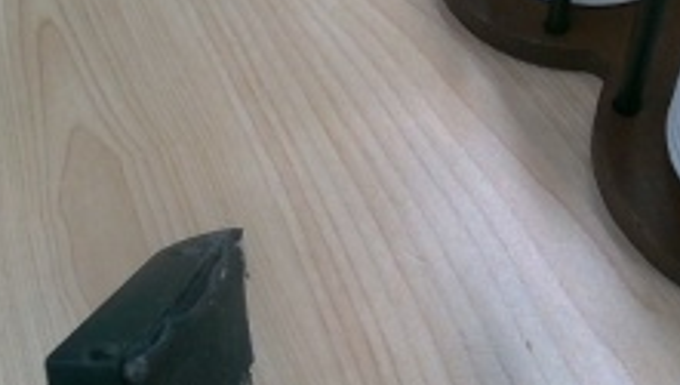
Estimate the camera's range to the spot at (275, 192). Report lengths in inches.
about 8.4 inches
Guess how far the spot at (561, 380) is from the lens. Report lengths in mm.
about 163 millimeters
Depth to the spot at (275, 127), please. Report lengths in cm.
about 22.6 centimeters
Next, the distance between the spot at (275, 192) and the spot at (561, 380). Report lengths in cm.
about 10.2 centimeters
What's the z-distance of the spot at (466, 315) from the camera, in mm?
about 178 millimeters
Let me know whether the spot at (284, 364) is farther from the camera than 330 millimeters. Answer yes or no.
no
